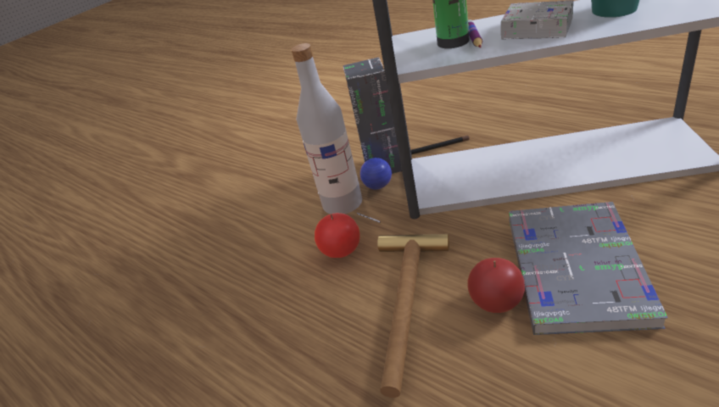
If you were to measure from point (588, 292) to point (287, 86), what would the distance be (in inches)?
40.29

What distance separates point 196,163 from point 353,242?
1.808 feet

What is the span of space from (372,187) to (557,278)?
0.38 metres

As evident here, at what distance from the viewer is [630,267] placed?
0.69 metres

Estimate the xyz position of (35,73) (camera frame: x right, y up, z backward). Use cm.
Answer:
(-126.9, 50.9, -203.2)

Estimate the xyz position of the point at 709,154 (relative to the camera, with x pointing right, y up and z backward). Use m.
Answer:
(0.575, 0.080, -0.853)

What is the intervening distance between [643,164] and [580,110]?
231 mm

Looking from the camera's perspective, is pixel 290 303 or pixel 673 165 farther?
pixel 673 165

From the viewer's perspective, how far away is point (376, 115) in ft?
3.06

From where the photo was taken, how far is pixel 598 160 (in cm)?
89.7

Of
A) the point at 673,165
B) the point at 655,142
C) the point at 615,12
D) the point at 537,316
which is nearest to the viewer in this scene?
the point at 537,316

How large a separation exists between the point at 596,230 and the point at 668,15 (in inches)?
12.35

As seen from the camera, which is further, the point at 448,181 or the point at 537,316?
the point at 448,181

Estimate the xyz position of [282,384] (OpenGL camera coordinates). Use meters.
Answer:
(-0.100, -0.236, -0.678)

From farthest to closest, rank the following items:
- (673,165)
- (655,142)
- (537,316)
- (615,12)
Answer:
1. (655,142)
2. (673,165)
3. (615,12)
4. (537,316)

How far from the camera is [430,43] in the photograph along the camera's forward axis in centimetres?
80.8

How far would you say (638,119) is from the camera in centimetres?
99.5

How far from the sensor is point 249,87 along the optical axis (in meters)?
1.50

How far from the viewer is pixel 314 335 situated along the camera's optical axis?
733 millimetres

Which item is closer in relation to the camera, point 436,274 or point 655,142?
point 436,274

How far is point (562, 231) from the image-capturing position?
77.1 centimetres

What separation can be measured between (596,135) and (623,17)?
261 millimetres

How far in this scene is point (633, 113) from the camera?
1.01m
